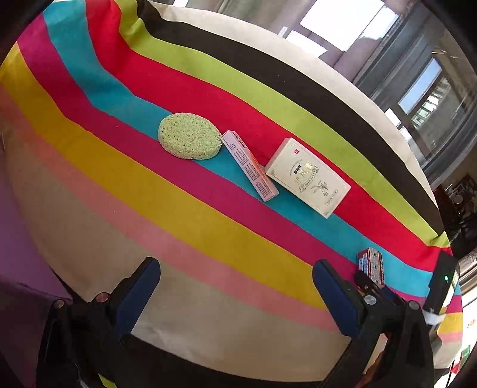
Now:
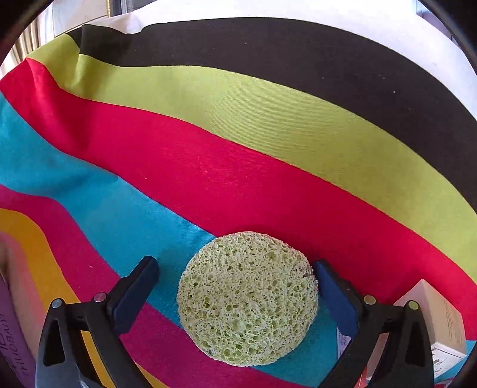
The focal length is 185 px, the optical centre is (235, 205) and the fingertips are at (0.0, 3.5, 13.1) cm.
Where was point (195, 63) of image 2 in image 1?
[199, 50]
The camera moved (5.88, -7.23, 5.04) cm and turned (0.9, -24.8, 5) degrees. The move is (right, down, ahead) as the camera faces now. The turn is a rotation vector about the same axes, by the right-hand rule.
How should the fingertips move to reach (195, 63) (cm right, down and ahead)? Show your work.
Match in image 1: (199, 50)
Lens distortion: too large to triangulate
Depth by eye ≈ 14.1 cm
Right of the camera ≈ -4.1 cm
Down from the camera ≈ -14.3 cm
Offset = (right, down, depth) − fingertips = (-4.1, -14.3, 14.1) − (0.0, 3.5, 13.1) = (-4.1, -17.8, 1.0) cm
Is that point where the fingertips would close? no
